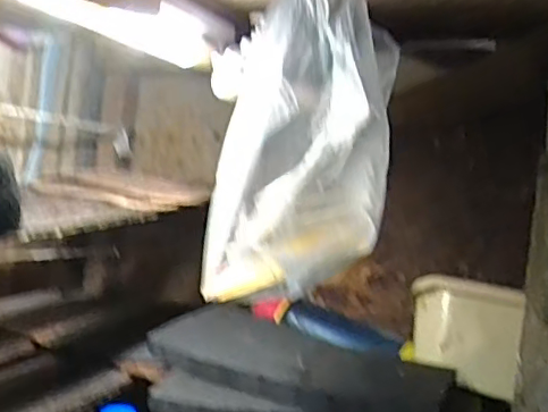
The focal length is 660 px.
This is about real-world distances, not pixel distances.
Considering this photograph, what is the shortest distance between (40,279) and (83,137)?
218 mm

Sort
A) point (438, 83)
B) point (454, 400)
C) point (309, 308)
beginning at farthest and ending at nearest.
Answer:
1. point (309, 308)
2. point (438, 83)
3. point (454, 400)

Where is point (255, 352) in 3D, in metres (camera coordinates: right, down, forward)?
(-0.016, 0.132, 0.594)

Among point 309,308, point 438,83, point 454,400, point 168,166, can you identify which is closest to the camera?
point 454,400

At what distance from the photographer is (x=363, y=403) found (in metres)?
0.52

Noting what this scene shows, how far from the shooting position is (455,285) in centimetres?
60.8

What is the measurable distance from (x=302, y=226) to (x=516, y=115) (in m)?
0.35

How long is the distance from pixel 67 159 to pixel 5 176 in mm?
488

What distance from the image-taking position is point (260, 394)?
0.55m

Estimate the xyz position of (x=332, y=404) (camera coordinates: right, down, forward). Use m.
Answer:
(0.047, 0.158, 0.529)

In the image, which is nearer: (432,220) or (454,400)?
(454,400)

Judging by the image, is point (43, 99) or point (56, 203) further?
point (43, 99)

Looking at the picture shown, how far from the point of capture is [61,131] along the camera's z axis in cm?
92.8

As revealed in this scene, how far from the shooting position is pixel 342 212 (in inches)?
15.98

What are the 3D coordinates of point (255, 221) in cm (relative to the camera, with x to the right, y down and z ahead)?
(-1.2, 1.0, 42.9)

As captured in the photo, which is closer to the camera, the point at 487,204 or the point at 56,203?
the point at 56,203

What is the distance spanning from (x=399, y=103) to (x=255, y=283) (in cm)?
37.9

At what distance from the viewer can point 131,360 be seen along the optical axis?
0.67 meters

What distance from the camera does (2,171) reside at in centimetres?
44.5

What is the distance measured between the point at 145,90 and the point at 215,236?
0.52 meters

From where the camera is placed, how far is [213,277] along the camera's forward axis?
441mm

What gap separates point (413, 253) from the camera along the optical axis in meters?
0.77

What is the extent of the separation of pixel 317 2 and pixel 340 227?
16.9cm
